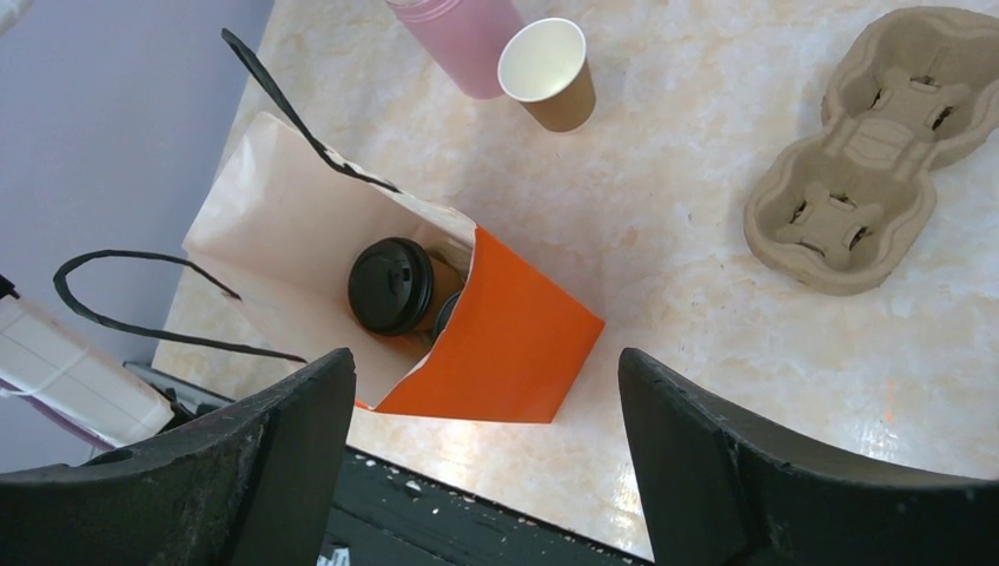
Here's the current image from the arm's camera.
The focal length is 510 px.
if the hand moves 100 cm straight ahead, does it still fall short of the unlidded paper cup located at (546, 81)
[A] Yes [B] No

[B] No

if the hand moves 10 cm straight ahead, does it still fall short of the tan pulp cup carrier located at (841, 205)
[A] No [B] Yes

[B] Yes

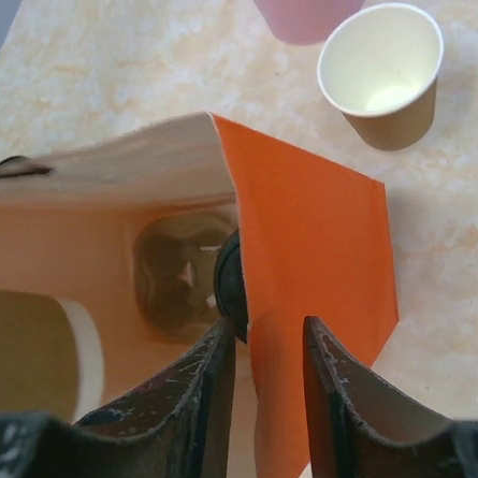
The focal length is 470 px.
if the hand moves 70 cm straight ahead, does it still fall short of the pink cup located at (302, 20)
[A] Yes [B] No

[B] No

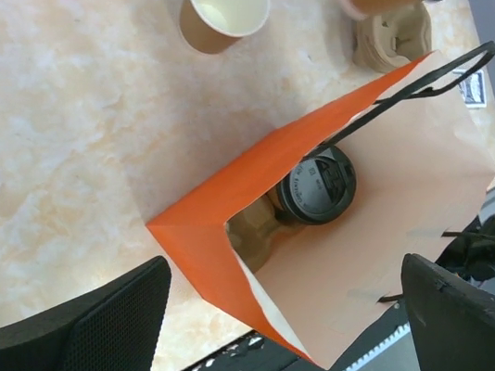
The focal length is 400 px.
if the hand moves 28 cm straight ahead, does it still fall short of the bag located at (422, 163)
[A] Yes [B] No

[B] No

